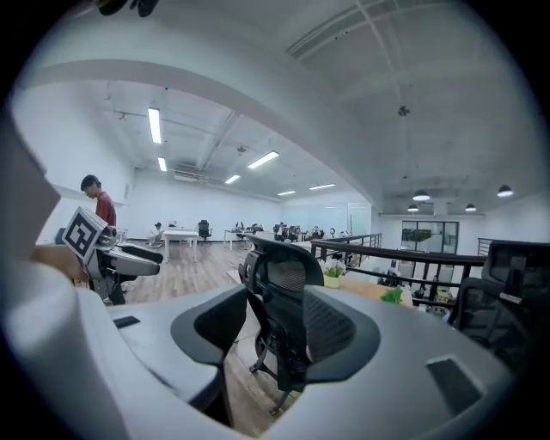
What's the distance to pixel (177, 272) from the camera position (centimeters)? 211.3cm
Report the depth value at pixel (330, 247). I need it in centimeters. 129.1cm
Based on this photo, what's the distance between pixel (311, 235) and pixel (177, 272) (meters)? 4.699m
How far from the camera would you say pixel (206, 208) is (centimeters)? 520.8cm
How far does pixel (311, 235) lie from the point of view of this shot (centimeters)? 524.7cm
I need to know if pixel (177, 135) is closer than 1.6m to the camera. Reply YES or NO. NO
